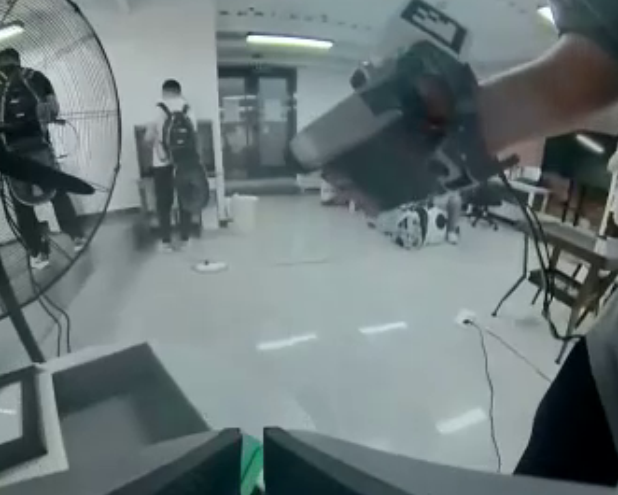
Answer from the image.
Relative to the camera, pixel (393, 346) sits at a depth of five feet.
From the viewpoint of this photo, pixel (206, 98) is nine feet away.
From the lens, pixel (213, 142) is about ten feet away.
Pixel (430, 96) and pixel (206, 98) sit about eleven feet from each other.
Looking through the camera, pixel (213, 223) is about ten feet away.
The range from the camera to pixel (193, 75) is nine feet.
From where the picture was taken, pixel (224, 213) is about eleven feet away.
